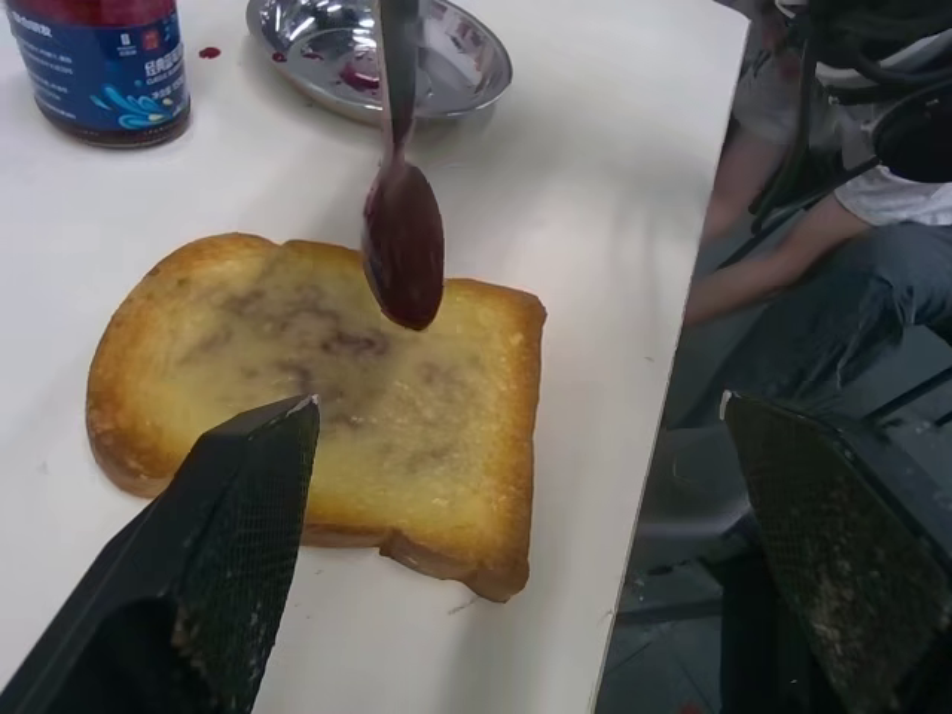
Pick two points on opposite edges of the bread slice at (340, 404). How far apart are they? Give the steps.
Real span ≈ 13.9 cm
Opposite edges: (98, 345), (531, 451)
Span in pixels = √((531 - 98)² + (451 - 345)²) = 446 px
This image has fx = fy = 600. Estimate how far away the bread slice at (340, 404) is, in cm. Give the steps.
Distance = focal length · real span / span in pixels = 600 · 13.9 / 446 = 18.7 cm
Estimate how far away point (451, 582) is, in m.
0.176
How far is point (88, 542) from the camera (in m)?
0.158
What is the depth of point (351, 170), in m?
0.278
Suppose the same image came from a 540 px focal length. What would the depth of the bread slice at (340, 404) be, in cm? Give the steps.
Distance = focal length · real span / span in pixels = 540 · 13.9 / 446 = 16.8 cm
